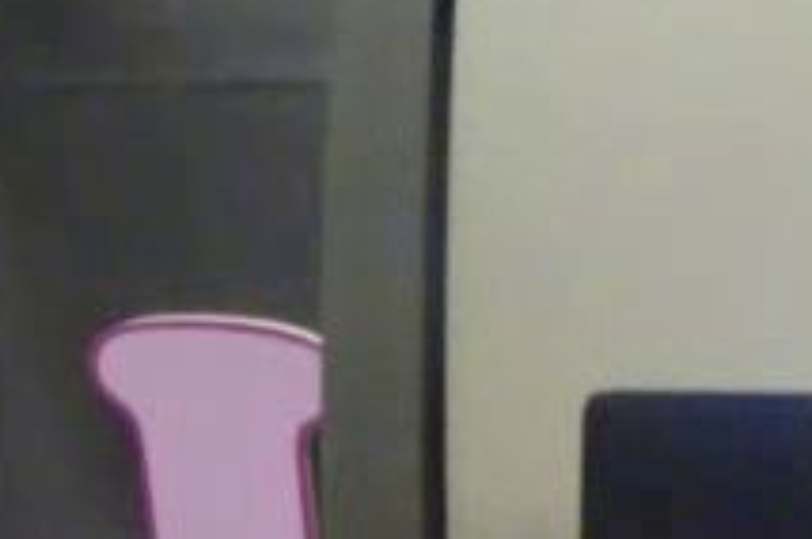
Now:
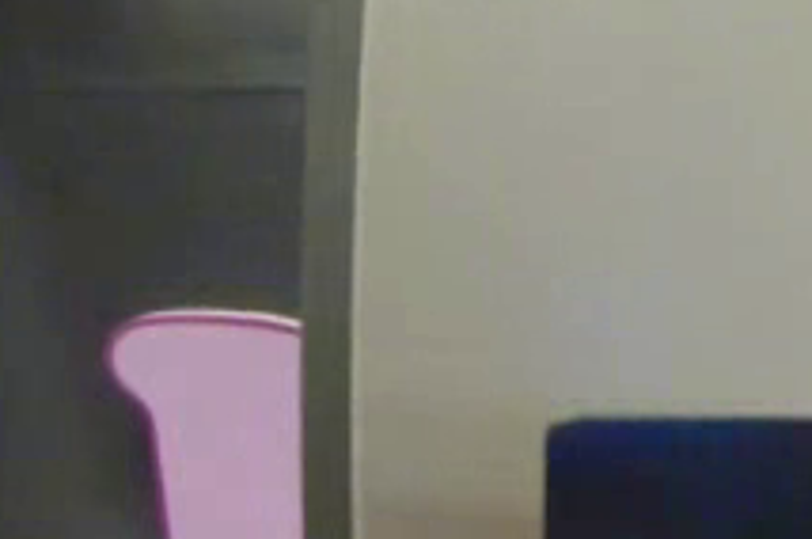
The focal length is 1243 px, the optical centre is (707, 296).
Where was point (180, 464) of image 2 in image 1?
[169, 479]
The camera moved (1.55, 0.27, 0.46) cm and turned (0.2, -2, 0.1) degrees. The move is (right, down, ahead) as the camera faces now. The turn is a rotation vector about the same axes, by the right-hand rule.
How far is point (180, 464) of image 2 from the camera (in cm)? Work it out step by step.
In image 1: (169, 479)
Lens distortion: too large to triangulate
Estimated depth ≈ 61.9 cm
